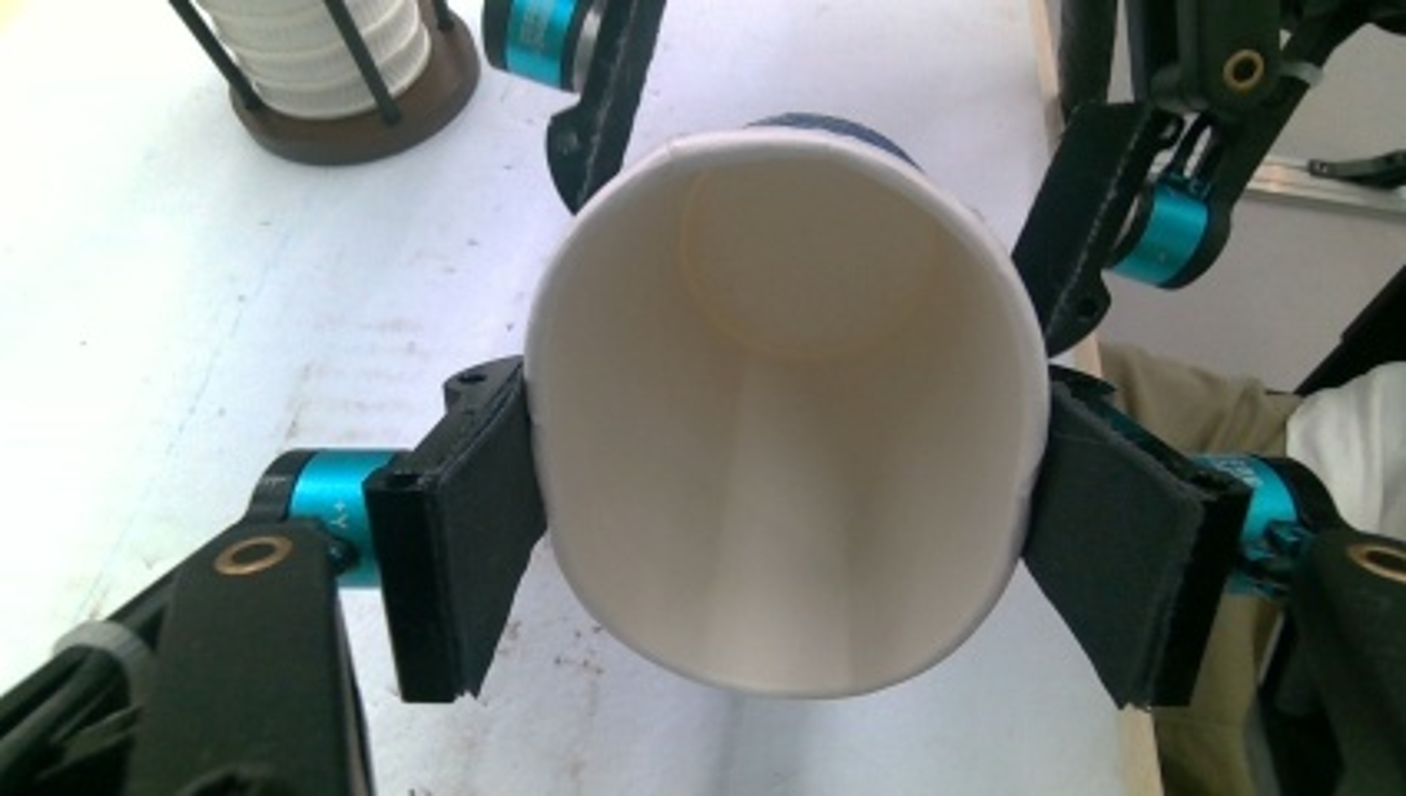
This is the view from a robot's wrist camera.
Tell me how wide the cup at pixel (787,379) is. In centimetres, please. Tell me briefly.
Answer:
Around 6 centimeters across.
